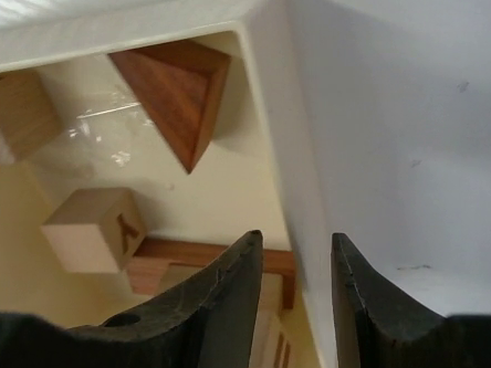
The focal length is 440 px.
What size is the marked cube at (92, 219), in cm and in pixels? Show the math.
Real size ≈ 4.2 cm
Edges: (91, 189), (96, 273)
Apparent size = √((96 − 91)² + (273 − 189)²) = 84 px
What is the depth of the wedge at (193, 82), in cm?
17.3
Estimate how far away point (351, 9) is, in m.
0.17
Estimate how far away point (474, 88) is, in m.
0.18
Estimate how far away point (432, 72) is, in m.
0.18
